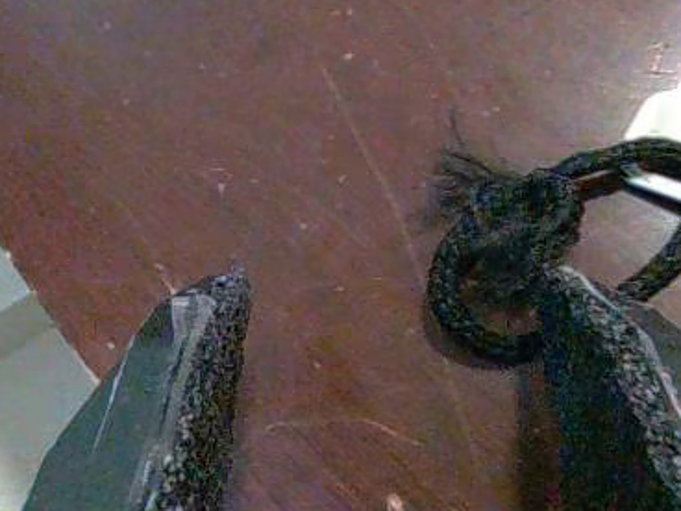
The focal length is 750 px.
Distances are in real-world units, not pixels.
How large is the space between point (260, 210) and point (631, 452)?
0.293 ft

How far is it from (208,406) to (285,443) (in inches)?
1.84

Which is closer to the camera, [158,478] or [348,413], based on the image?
[158,478]

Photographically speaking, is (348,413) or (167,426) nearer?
(167,426)

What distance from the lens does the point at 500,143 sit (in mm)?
138

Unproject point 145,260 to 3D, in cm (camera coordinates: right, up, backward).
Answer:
(-4.0, -0.1, -15.3)

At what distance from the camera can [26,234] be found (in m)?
0.166

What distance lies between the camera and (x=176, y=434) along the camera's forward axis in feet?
0.251

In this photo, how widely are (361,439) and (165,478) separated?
0.187 feet

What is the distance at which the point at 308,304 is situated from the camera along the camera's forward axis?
0.452 feet

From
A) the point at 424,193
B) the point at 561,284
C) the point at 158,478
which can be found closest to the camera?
the point at 158,478

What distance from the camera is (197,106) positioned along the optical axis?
166 mm

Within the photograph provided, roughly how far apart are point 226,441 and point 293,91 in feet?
0.292

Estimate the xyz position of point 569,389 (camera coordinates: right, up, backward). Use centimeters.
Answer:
(2.9, -1.7, -9.7)

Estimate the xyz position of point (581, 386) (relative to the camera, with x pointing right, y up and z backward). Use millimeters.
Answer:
(29, -16, -93)

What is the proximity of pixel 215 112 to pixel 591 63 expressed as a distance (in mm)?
78

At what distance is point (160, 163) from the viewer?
162 millimetres

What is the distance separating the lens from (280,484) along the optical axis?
12.6cm

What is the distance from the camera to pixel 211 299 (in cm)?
9.9

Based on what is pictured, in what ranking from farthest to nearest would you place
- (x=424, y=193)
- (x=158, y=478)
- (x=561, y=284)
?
(x=424, y=193) → (x=561, y=284) → (x=158, y=478)

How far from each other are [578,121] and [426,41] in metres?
0.037

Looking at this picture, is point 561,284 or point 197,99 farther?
point 197,99

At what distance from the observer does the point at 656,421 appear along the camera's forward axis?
77mm
